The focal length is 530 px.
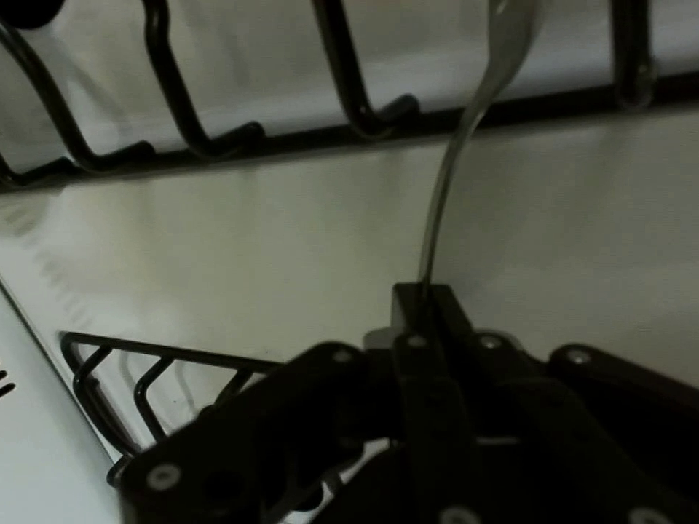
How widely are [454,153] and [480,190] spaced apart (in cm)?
1.4

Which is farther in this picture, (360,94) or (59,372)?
(59,372)

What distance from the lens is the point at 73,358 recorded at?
355 mm

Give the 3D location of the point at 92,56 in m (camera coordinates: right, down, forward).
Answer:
(-0.097, -0.078, 0.197)

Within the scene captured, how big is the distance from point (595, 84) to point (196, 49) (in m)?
0.12

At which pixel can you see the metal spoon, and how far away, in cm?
(498, 66), 13.7 cm

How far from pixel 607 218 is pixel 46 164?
22.8 centimetres

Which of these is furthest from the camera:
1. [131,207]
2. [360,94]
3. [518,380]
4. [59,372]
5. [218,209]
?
[59,372]

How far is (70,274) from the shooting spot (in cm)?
29.1

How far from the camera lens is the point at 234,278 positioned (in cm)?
22.7

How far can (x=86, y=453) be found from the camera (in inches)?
15.51

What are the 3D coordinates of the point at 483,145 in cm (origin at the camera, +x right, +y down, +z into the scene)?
(3.6, -3.2, 14.8)

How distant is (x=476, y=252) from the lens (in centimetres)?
16.7

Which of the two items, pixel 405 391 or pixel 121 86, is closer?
pixel 405 391

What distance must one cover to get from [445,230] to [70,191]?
0.597 feet

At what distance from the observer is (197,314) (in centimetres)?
25.5

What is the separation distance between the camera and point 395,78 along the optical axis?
0.496 ft

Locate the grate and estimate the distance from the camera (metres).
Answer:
[342,61], 0.125 metres

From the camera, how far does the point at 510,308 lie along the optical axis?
0.17m
